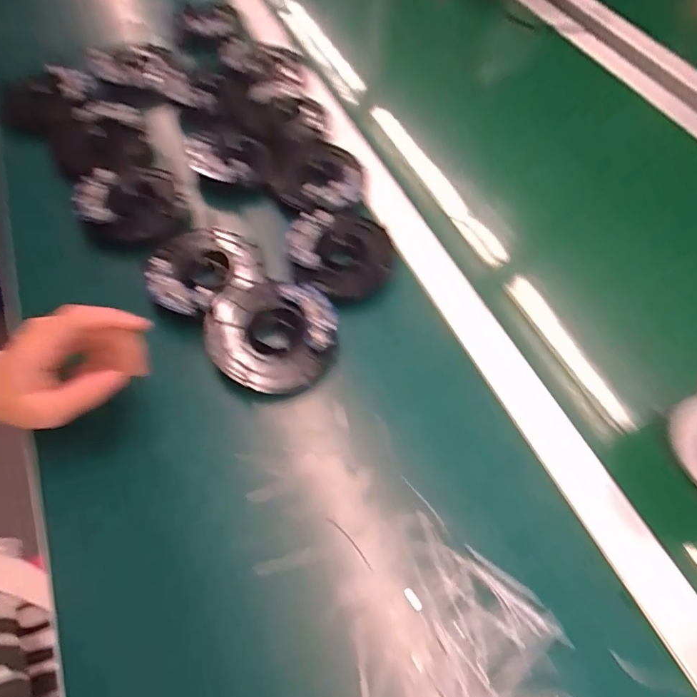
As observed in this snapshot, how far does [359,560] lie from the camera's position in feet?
0.985

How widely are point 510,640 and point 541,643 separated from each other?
0.020 metres

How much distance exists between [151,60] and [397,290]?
446 mm

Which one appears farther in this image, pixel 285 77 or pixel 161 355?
pixel 285 77

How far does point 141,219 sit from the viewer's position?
1.416ft

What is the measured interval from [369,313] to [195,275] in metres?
0.164

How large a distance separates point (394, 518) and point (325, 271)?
0.709 feet

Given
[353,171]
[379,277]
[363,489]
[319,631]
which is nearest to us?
[319,631]

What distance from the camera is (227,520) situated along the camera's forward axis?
0.309 m

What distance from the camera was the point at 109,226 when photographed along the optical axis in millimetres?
420

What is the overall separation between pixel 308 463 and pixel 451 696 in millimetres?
166

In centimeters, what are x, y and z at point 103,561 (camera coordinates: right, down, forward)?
(-15.9, 13.8, 28.9)

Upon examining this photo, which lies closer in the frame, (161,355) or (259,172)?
(161,355)

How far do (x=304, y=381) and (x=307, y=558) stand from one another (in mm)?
128

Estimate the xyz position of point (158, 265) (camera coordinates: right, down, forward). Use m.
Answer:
(-0.163, -0.071, 0.385)

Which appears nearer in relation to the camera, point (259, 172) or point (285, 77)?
point (259, 172)

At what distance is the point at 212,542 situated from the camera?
0.301 metres

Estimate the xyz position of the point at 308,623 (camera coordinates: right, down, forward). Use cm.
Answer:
(-2.5, 17.3, 28.1)

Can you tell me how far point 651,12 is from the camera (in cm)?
127.7

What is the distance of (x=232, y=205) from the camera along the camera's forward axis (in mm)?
475

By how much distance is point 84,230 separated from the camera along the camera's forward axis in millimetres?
430

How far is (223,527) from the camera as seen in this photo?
1.005 ft

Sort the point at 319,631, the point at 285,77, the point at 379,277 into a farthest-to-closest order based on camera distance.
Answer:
the point at 285,77
the point at 379,277
the point at 319,631
